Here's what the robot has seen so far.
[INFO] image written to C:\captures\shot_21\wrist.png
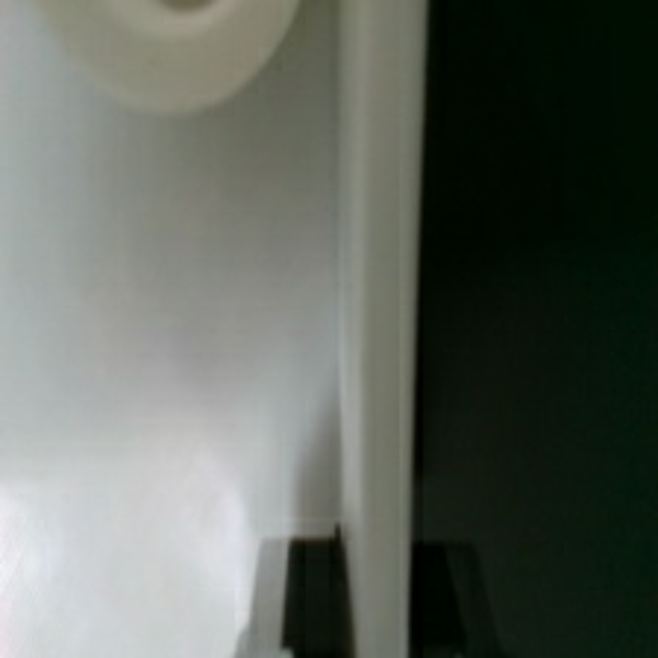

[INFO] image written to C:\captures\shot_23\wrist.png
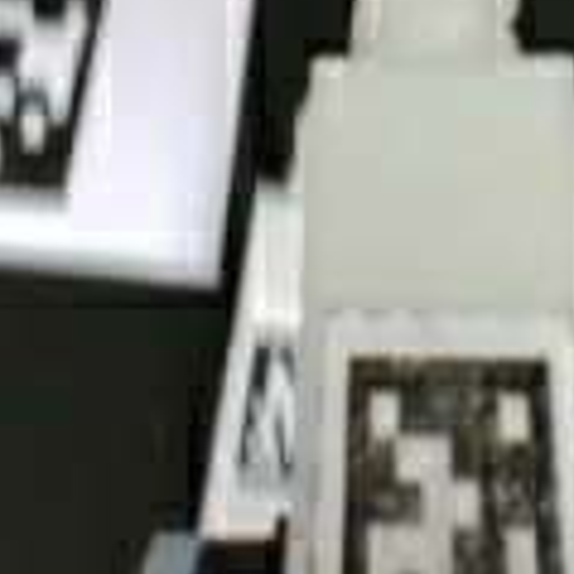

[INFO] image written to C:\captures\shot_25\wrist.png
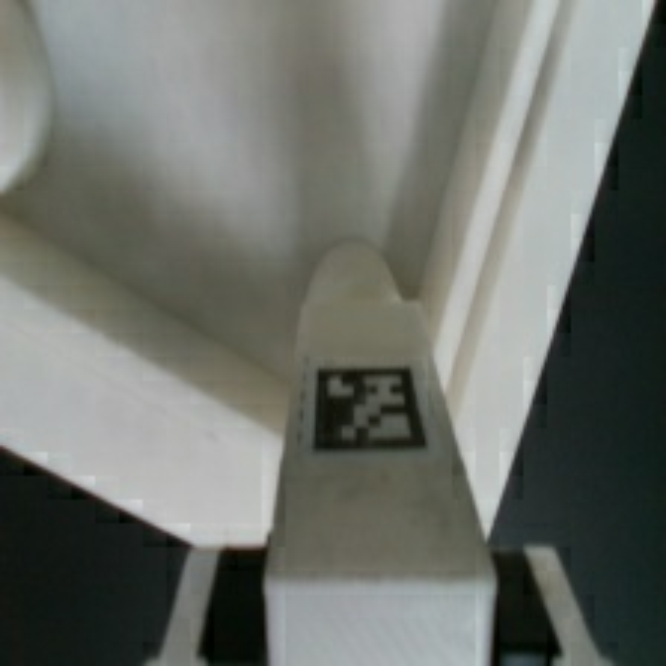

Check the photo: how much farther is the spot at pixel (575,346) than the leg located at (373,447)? 96mm
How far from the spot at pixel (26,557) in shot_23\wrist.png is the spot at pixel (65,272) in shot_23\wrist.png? 48mm
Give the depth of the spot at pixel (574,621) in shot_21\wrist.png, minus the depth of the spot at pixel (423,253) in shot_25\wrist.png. -47mm
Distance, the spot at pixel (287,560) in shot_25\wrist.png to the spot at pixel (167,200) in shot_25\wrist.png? 106mm
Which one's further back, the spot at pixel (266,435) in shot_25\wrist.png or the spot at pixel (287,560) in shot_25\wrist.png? The spot at pixel (266,435) in shot_25\wrist.png
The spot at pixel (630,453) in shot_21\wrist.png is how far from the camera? 106mm
